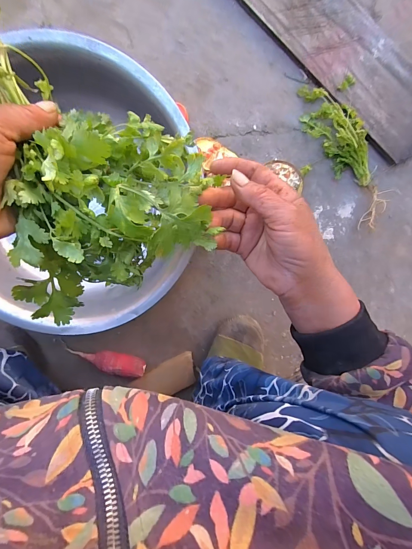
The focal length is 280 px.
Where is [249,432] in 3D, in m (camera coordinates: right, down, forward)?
(0.021, 0.077, 0.136)

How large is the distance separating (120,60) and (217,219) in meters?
0.223

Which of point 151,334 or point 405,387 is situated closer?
point 405,387

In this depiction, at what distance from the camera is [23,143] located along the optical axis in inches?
7.48

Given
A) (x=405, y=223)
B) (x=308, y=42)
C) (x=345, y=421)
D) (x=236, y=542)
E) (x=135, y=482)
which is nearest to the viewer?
(x=236, y=542)

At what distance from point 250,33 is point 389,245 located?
39.4 centimetres

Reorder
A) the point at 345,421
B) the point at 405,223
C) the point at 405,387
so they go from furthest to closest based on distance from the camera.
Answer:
the point at 405,223, the point at 405,387, the point at 345,421

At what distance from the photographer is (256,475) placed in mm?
125

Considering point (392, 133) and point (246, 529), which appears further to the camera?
point (392, 133)

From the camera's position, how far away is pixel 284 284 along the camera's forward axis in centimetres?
25.4

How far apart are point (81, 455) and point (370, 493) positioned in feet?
0.451

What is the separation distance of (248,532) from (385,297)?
0.476 meters

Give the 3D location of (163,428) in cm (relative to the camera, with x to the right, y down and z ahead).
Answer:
(-2.2, 8.1, 14.7)

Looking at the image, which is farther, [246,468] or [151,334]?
[151,334]

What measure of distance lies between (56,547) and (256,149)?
0.463 meters

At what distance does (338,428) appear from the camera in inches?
6.27

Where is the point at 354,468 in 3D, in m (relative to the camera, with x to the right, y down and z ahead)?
(0.063, 0.083, 0.119)

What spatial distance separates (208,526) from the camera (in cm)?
12.4

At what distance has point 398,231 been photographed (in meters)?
0.463

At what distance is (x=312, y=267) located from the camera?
0.764ft

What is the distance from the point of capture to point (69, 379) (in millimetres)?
489

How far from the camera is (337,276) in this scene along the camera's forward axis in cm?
24.4

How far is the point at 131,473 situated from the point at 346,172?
0.477 m
